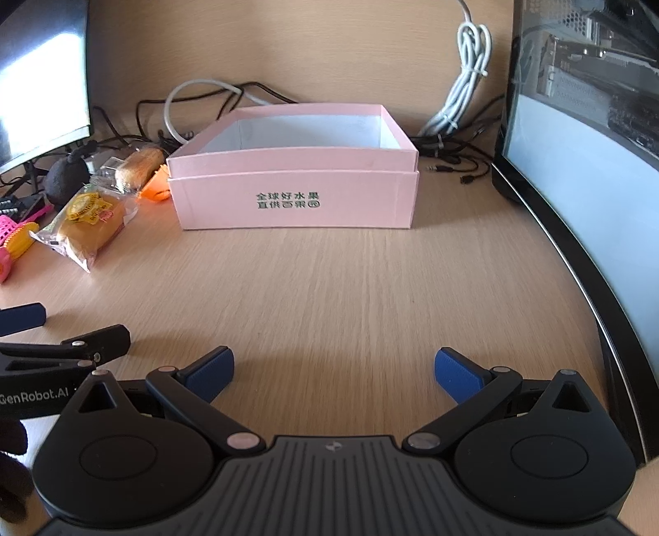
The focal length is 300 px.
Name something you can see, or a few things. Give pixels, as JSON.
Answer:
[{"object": "computer case", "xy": [584, 136]}]

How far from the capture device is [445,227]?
0.247 metres

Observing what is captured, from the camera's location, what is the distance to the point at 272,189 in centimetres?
21.3

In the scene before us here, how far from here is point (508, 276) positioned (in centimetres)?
20.2

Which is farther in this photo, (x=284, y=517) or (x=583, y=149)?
(x=583, y=149)

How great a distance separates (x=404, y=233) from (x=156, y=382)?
0.205m

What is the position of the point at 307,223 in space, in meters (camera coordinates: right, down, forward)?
(-0.021, -0.046, 0.234)

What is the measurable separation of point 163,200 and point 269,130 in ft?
0.509

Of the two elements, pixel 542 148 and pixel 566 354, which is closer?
pixel 566 354

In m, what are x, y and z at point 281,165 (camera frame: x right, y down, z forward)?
(-0.037, -0.082, 0.201)

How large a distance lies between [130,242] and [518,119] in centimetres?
41.4

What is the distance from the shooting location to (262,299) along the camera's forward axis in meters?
0.187

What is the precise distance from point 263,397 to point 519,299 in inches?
6.77

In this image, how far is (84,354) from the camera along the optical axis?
10.9 cm

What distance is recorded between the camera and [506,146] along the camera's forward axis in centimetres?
29.2

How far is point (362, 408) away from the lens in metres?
0.134

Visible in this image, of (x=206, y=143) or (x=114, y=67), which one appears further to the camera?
(x=114, y=67)

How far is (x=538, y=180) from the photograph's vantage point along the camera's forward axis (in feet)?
0.768
